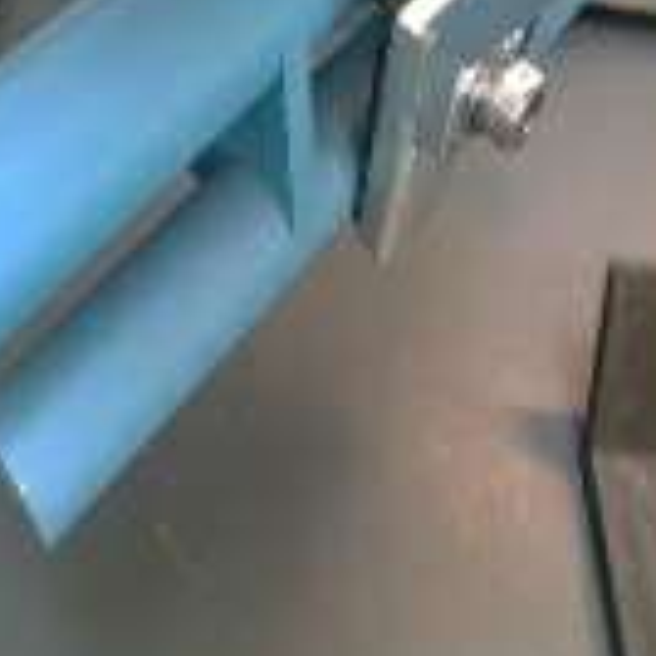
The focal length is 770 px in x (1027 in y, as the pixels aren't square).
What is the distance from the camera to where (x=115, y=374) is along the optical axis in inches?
4.26

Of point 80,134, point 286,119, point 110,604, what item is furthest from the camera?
point 110,604

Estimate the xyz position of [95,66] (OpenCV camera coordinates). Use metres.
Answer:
(-0.029, -0.024, 0.092)

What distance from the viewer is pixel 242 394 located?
225 mm

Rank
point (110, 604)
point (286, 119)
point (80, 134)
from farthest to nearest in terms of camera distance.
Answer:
point (110, 604) → point (286, 119) → point (80, 134)

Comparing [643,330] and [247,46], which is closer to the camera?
[247,46]

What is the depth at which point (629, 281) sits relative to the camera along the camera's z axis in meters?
0.22

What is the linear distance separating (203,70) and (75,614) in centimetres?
13.0

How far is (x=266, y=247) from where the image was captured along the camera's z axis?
12.3 centimetres

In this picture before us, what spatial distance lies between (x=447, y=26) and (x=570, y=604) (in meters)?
0.14

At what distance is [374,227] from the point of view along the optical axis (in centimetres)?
13.9

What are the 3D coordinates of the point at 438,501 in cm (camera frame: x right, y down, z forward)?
(3.0, 3.6, 22.0)

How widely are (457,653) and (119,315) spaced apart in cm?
12.8

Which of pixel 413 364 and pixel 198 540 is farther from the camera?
pixel 413 364

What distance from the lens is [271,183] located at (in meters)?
0.12

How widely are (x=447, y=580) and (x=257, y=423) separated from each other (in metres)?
0.06

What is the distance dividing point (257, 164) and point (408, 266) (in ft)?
0.44

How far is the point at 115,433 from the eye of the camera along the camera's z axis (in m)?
0.11

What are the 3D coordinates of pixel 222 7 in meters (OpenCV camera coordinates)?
(-0.014, -0.033, 0.102)

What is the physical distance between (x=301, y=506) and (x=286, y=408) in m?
0.02

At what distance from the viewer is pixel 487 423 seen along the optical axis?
0.23 meters

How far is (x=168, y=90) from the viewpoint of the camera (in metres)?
0.10

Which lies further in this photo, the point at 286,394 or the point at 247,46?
the point at 286,394
